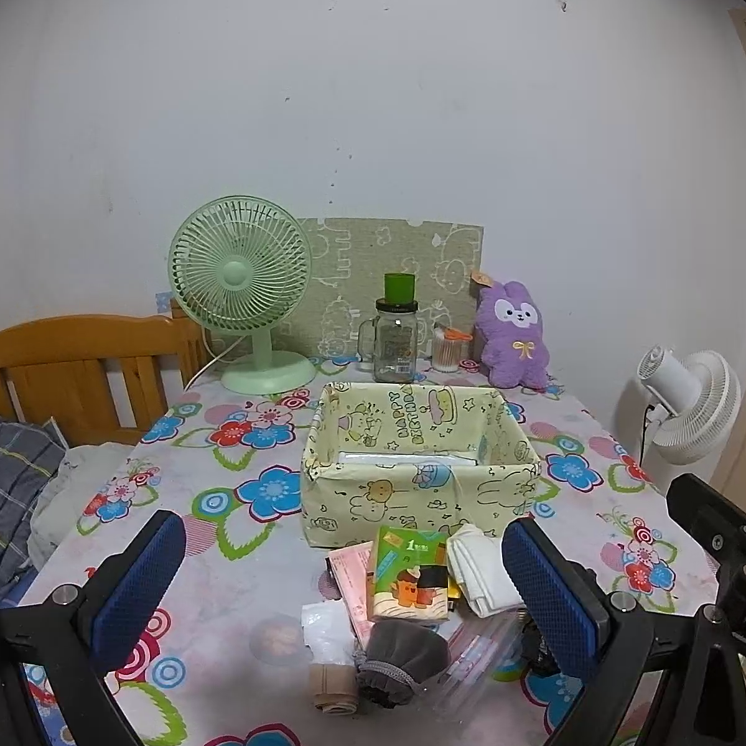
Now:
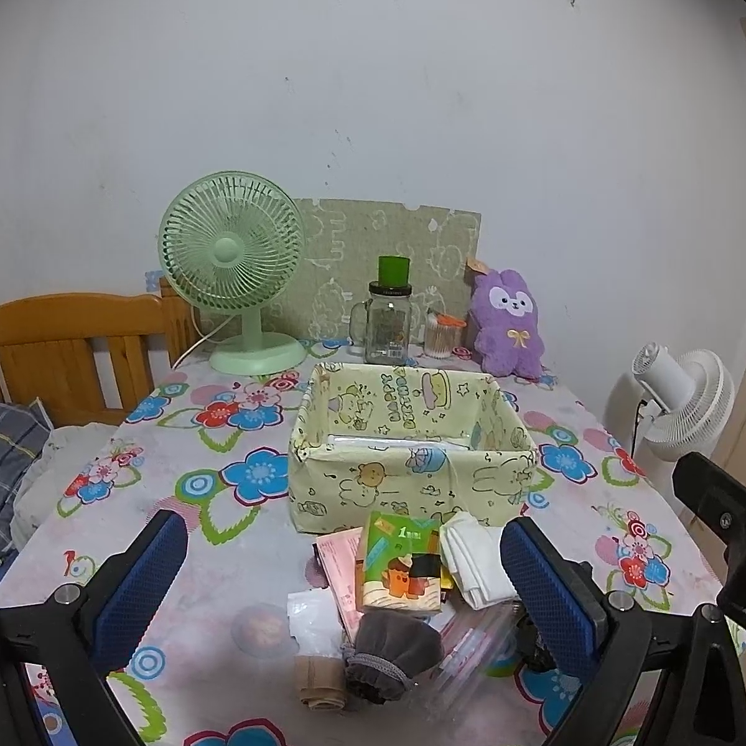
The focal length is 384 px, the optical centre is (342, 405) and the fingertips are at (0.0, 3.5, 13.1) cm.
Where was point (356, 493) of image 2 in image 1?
[366, 508]
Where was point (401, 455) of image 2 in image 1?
[408, 472]
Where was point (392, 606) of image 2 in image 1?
[402, 615]
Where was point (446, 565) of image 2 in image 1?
[453, 576]
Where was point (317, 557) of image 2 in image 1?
[329, 571]
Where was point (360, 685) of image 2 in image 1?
[371, 690]
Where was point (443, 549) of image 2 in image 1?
[450, 560]
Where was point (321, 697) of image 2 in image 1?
[335, 702]
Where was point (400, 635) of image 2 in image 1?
[408, 643]
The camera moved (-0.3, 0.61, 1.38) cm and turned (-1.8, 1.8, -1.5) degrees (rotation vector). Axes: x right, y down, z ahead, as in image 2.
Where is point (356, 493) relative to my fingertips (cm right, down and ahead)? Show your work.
Match in image 1: (366, 508)
Lens distortion: small
Corrected for the turn = (366, 508) rotated by (1.8, -1.8, 1.5) degrees = (351, 495)
Shift in x = 351 − 356 = -5 px, too small to triangulate
Estimated depth ≈ 28.2 cm
Right of the camera ≈ 1.1 cm
Down from the camera ≈ 6.6 cm
Offset = (right, down, depth) − fingertips = (1.1, 6.6, 28.2) − (0.0, 3.5, 13.1) = (1.1, 3.1, 15.1) cm
Between the fingers? no
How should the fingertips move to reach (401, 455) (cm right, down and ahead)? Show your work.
Match in image 1: (408, 472)
Lens distortion: small
Corrected for the turn = (408, 472) rotated by (1.8, -1.8, 1.5) degrees = (394, 461)
Shift in x = 394 − 401 = -7 px, too small to triangulate
Estimated depth ≈ 26.5 cm
Right of the camera = (x − centre x) × depth / focal length = (401 − 342) × 26.5 / 384 = 4.1 cm
Down from the camera = (y − centre y) × depth / focal length = (455 − 405) × 26.5 / 384 = 3.5 cm
Offset = (right, down, depth) − fingertips = (4.1, 3.5, 26.5) − (0.0, 3.5, 13.1) = (4.1, 0.0, 13.4) cm
Between the fingers? no
